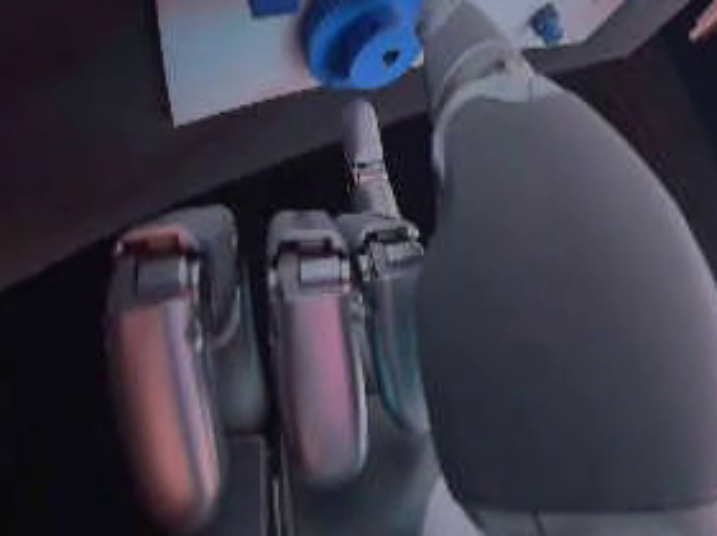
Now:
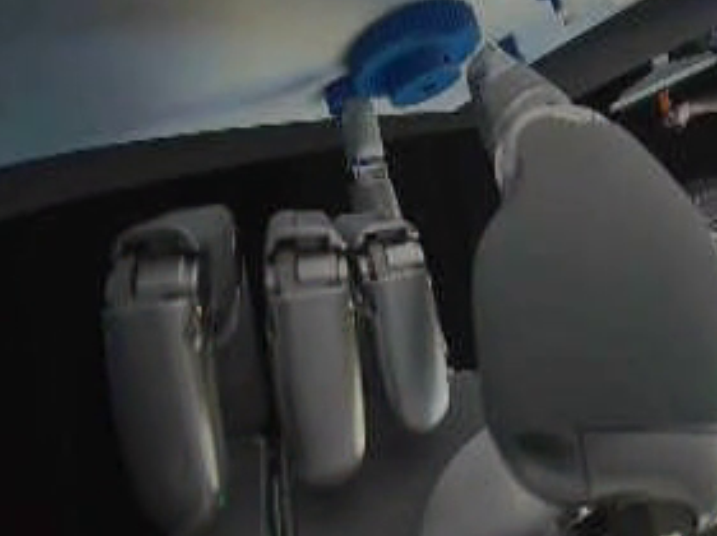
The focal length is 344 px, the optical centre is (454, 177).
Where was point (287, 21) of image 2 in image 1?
out of view
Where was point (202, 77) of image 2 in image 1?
[484, 4]
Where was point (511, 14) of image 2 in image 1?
out of view
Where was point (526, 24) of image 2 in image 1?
out of view
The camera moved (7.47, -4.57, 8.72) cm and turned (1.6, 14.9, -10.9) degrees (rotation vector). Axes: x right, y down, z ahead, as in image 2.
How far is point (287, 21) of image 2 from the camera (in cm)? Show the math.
Same point in image 1: out of view, so can't triangulate
Estimated depth ≈ 10.3 cm
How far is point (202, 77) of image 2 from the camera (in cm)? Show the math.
Same point in image 1: (484, 4)
Lens distortion: too large to triangulate
Estimated depth ≈ 10.5 cm
